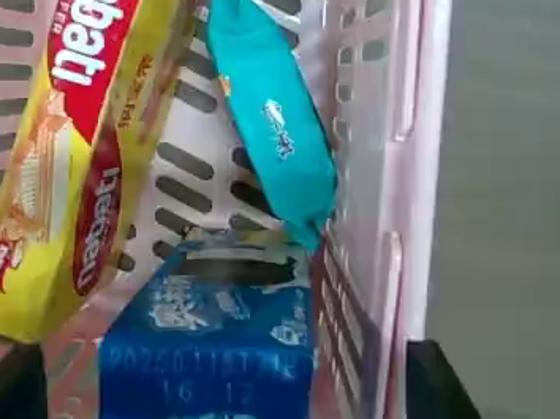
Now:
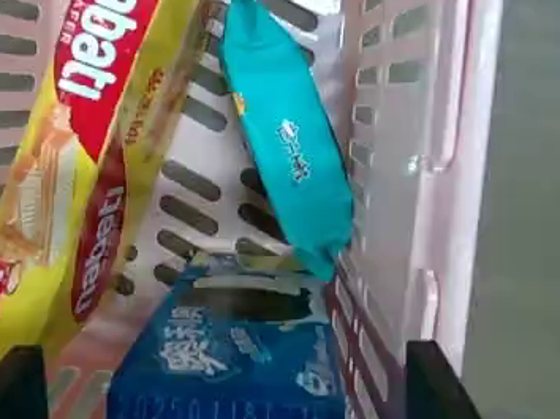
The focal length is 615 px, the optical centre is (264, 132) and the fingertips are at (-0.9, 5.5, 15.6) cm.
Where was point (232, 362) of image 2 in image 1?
[214, 320]
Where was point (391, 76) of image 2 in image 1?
[364, 55]
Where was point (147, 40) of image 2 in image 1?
[134, 28]
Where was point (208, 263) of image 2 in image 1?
[201, 238]
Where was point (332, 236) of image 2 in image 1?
[317, 208]
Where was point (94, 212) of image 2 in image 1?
[90, 192]
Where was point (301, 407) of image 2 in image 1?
[274, 355]
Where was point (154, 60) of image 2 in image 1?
[141, 47]
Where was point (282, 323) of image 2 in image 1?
[265, 287]
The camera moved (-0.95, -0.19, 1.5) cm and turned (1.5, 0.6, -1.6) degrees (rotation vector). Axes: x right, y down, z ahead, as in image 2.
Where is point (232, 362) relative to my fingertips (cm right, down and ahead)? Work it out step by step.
Match in image 1: (214, 320)
Lens distortion: small
Without the rotation = (214, 320) rotated by (-1.5, -0.6, 1.6) degrees = (202, 336)
Parallax in x = 202 - 232 = -30 px
Pixels from centre = 202 - 264 = -62 px
Depth = (focal length · move right - pixels from centre · move ahead) / parallax = (615 · (-0.95) - (-62) · 1.5) / (-30) = (-584.25 - (-93)) / (-30) = -491.25 / (-30) = 16.4 cm
Right of the camera = (x - centre x) · depth / focal length = (232 - 264) · 16.4 / 615 = -0.9 cm
Down from the camera = (y - centre y) · depth / focal length = (362 - 132) · 16.4 / 615 = 6.1 cm
Offset = (right, down, depth) - fingertips = (-0.9, 6.1, 16.4) - (-0.9, 5.5, 15.6) = (0.0, 0.6, 0.8) cm
Would closing now pinch that exact spot? maybe
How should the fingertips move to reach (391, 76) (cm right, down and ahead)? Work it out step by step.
Match in image 1: (364, 55)
Lens distortion: small
Without the rotation = (364, 55) rotated by (-1.5, -0.6, 1.6) degrees = (359, 74)
Parallax in x = 359 - 391 = -32 px
Pixels from centre = 359 - 264 = 95 px
Depth = (focal length · move right - pixels from centre · move ahead) / parallax = (615 · (-0.95) - 95 · 1.5) / (-32) = (-584.25 - 142.5) / (-32) = -726.75 / (-32) = 22.7 cm
Right of the camera = (x - centre x) · depth / focal length = (391 - 264) · 22.7 / 615 = 4.7 cm
Down from the camera = (y - centre y) · depth / focal length = (76 - 132) · 22.7 / 615 = -2.1 cm
Offset = (right, down, depth) - fingertips = (4.7, -2.1, 22.7) - (-0.9, 5.5, 15.6) = (5.6, -7.6, 7.1) cm
Would closing now pinch that exact spot? no
